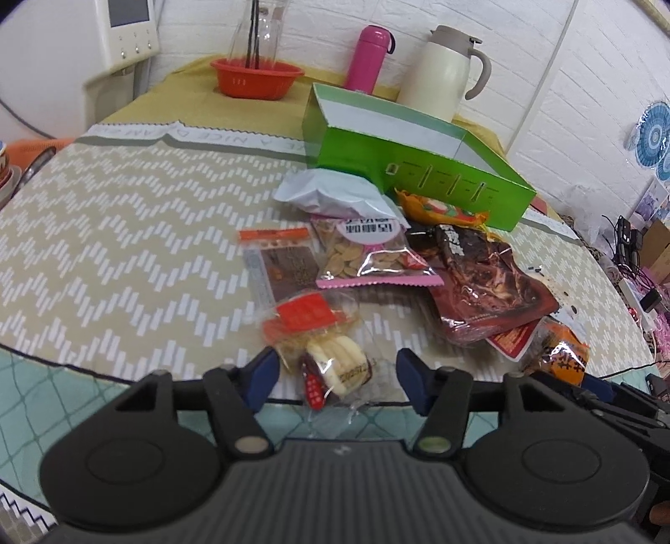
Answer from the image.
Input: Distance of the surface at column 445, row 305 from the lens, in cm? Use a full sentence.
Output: Looking through the camera, the surface at column 445, row 305 is about 19.6cm away.
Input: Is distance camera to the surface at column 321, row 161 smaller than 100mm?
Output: Nope
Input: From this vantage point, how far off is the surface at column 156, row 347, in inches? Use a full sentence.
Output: The distance between the lens and the surface at column 156, row 347 is 5.8in.
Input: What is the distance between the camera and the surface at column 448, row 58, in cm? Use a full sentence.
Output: Looking through the camera, the surface at column 448, row 58 is about 49.5cm away.
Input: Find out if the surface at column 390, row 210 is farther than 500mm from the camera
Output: Nope
